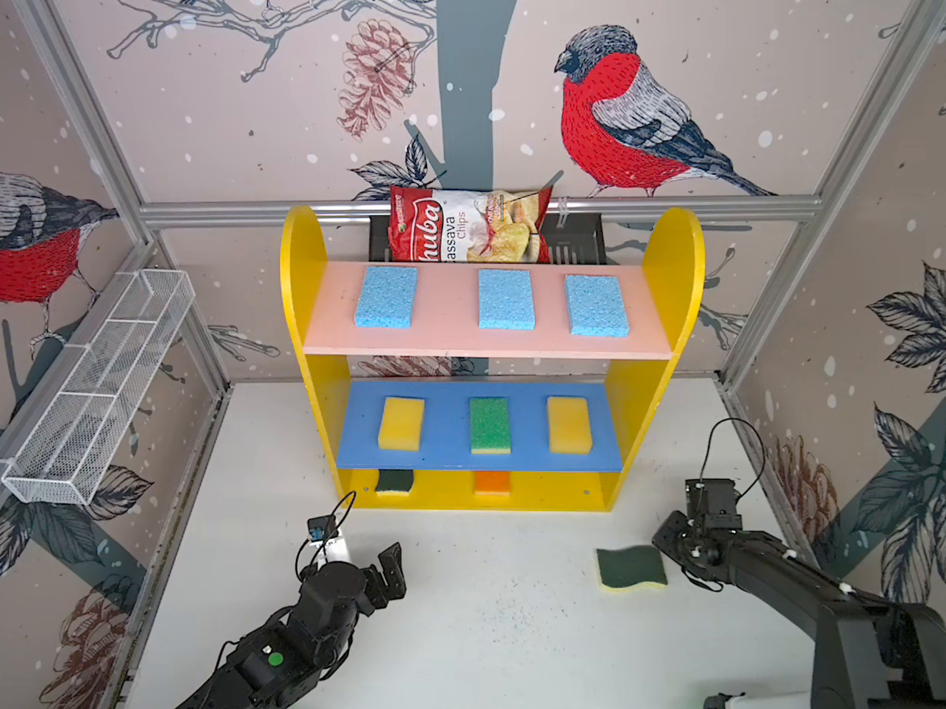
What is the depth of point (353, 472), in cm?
105.8
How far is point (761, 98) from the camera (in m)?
0.837
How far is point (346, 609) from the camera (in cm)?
59.8
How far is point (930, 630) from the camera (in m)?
0.448
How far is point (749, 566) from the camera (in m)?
0.614
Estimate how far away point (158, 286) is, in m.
0.940
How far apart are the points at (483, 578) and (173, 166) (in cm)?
88.1
